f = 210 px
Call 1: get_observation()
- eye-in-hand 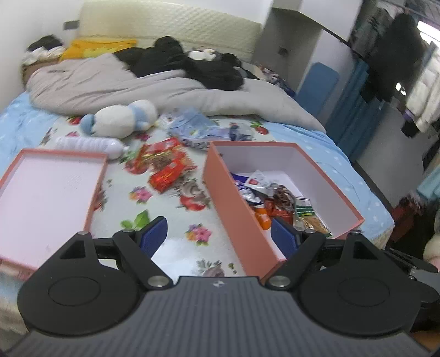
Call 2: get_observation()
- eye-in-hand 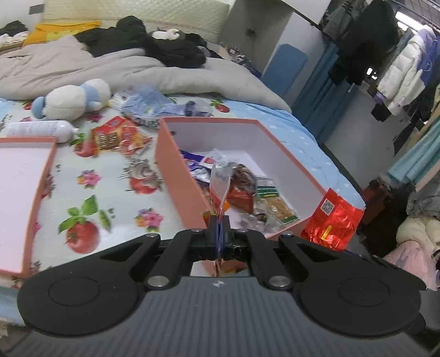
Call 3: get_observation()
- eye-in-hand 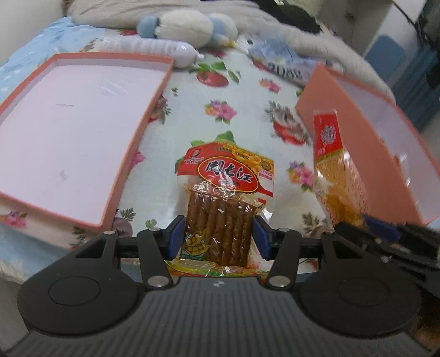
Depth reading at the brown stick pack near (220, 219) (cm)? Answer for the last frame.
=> about 15.1 cm
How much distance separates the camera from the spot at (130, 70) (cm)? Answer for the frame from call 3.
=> about 35.6 cm
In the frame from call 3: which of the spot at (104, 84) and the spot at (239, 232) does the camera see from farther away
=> the spot at (104, 84)
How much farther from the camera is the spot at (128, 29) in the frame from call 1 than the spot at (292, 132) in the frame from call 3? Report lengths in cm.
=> 104.1 cm
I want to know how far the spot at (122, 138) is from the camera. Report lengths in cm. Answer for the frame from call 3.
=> about 26.0 cm
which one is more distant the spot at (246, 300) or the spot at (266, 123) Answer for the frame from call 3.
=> the spot at (266, 123)
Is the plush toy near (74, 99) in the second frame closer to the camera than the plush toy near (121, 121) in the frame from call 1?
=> yep
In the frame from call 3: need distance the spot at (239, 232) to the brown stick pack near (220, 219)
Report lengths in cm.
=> about 1.7 cm
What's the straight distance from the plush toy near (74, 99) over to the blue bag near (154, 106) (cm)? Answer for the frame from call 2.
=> about 26.7 cm
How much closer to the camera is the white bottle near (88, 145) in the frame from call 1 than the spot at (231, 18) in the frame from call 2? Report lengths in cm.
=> 122.4 cm
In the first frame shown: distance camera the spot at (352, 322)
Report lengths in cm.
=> about 3.5 cm
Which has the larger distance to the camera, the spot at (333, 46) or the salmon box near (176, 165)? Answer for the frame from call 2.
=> the spot at (333, 46)
